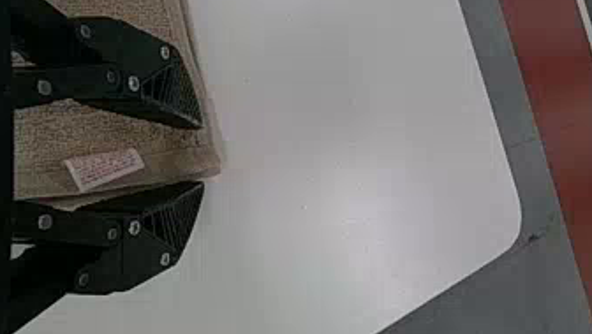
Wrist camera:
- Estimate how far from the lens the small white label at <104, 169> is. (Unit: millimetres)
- 181 mm
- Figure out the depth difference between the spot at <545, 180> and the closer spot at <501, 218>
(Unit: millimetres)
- 1382 mm
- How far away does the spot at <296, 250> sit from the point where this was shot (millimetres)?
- 240 mm
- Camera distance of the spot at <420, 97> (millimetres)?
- 304 mm
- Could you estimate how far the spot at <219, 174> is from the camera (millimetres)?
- 226 mm
